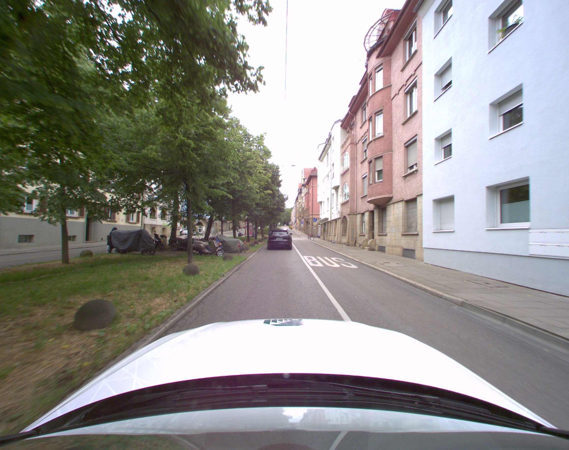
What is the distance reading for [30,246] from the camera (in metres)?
17.0

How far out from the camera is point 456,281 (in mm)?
7261

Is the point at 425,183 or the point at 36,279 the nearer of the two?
the point at 36,279

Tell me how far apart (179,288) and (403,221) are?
43.1 ft

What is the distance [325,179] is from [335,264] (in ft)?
89.0

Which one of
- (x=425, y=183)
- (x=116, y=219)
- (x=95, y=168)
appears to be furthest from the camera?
(x=116, y=219)

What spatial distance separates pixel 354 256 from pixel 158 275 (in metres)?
10.9

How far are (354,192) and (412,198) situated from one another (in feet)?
33.4

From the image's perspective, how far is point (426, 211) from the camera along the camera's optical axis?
11.3 m

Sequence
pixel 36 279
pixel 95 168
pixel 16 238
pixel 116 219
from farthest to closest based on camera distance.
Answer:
pixel 116 219 → pixel 16 238 → pixel 36 279 → pixel 95 168

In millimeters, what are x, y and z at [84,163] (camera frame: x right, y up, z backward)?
(-4021, 1211, -4730)

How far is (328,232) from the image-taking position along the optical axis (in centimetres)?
3378

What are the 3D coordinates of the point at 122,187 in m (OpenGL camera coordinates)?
(-6.10, 1.41, -8.87)

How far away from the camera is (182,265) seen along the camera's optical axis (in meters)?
8.65

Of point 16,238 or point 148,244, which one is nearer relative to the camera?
point 148,244

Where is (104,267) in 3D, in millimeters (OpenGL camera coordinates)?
(-5646, -1317, -7343)

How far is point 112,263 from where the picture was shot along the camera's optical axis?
9.12m

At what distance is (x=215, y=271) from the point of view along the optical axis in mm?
7698

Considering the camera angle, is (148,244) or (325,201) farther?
(325,201)

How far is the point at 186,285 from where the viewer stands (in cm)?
576

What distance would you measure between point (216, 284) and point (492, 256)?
8688mm

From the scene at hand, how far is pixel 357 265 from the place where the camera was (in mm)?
11164

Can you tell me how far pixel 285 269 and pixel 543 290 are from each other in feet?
23.8
